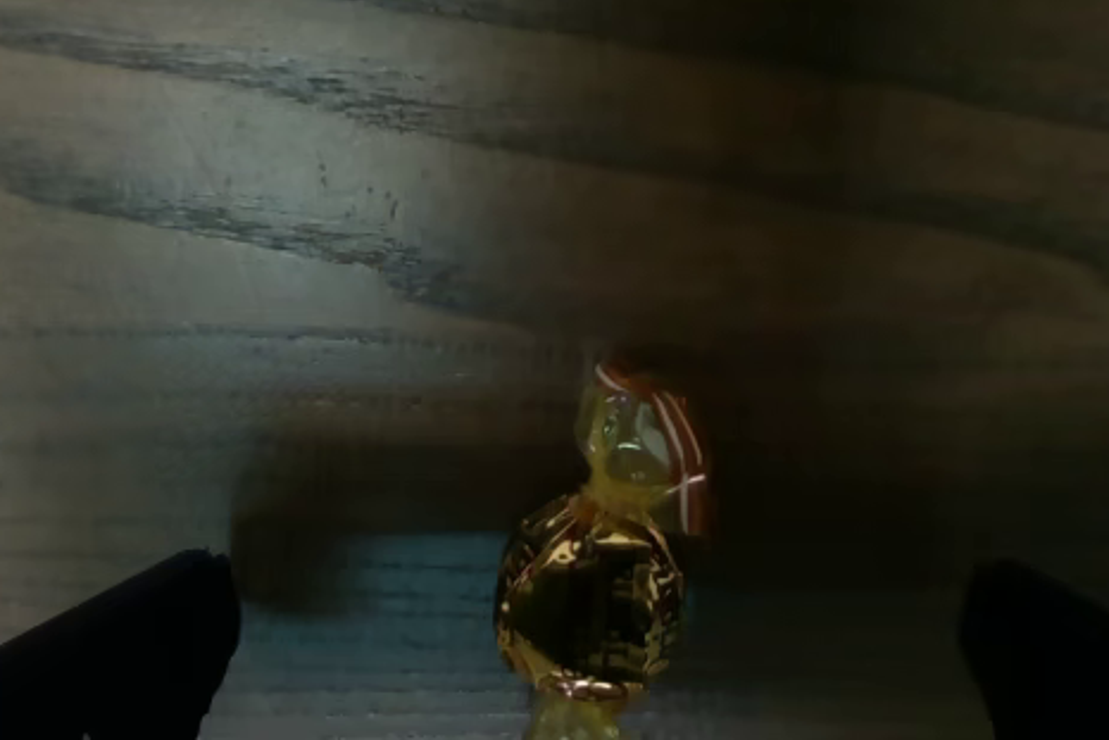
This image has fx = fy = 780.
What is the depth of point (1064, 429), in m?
0.101
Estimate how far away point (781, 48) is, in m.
0.090
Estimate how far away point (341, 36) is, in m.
0.088
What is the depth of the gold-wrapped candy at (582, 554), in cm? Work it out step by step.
Real size ≈ 2.1 cm
Opposite edges: (514, 536), (684, 582)
Size in pixels = √((684 - 514)² + (582 - 536)²) = 176 px
Depth = focal length · real size / size in pixels = 780 · 2.1 / 176 = 9.3 cm
